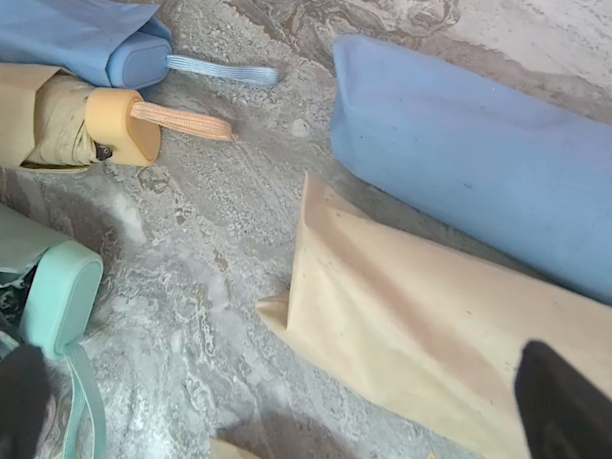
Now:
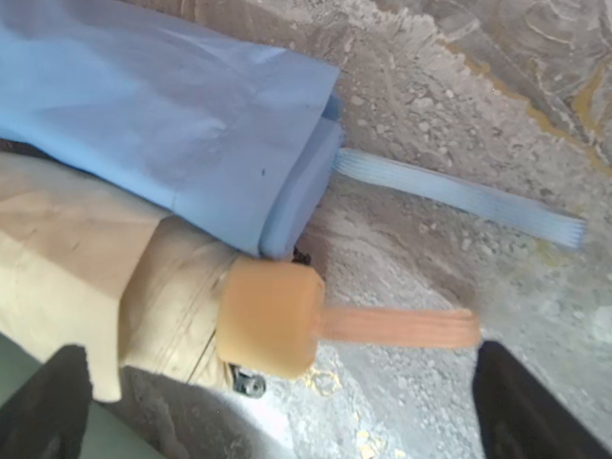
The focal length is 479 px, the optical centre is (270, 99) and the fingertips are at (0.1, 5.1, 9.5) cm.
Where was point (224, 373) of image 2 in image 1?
[91, 147]
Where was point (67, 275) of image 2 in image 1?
[9, 86]
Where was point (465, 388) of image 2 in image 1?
[231, 173]
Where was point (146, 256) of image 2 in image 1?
[50, 81]
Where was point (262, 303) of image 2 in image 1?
[107, 99]
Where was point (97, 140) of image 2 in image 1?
[30, 34]
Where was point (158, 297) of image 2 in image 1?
[56, 105]
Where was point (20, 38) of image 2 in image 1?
out of view
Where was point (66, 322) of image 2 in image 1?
[6, 106]
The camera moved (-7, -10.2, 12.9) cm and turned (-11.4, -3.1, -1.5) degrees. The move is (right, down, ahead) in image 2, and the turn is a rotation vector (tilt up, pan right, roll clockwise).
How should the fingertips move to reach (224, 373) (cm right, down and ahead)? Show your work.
Same point in image 1: (91, 147)
Lens distortion: small
Corrected for the turn = (91, 147) rotated by (11.4, 3.1, 1.5) degrees = (120, 47)
Parallax in y = 47 − 373 = -326 px
Pixels from centre = 47 − 99 = -52 px
Depth = (focal length × move down − pixels from centre × move ahead) ÷ parallax = (479 × (-10.2) − (-52) × 12.9) ÷ (-326) = (-4885.8 − (-670.8)) ÷ (-326) = -4215 ÷ (-326) = 12.9 cm
Right of the camera ≈ -1.3 cm
Down from the camera ≈ 6.9 cm
Offset = (right, down, depth) − fingertips = (-1.3, 6.9, 12.9) − (0.1, 5.1, 9.5) = (-1.4, 1.8, 3.4) cm
Between the fingers? no
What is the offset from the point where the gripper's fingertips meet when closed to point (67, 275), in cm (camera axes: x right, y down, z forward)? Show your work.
Same point in image 1: (9, 86)
Lens distortion: small
Corrected for the turn = (9, 86) rotated by (11.4, 3.1, 1.5) degrees = (37, -16)
Parallax in y = -16 − 275 = -291 px
Pixels from centre = -16 − 99 = -115 px
Depth = (focal length × move down − pixels from centre × move ahead) ÷ parallax = (479 × (-10.2) − (-115) × 12.9) ÷ (-291) = (-4885.8 − (-1483.5)) ÷ (-291) = -3402.3 ÷ (-291) = 11.7 cm
Right of the camera ≈ -5.0 cm
Down from the camera ≈ 4.0 cm
Offset = (right, down, depth) − fingertips = (-5.0, 4.0, 11.7) − (0.1, 5.1, 9.5) = (-5.1, -1.1, 2.2) cm
Between the fingers? no
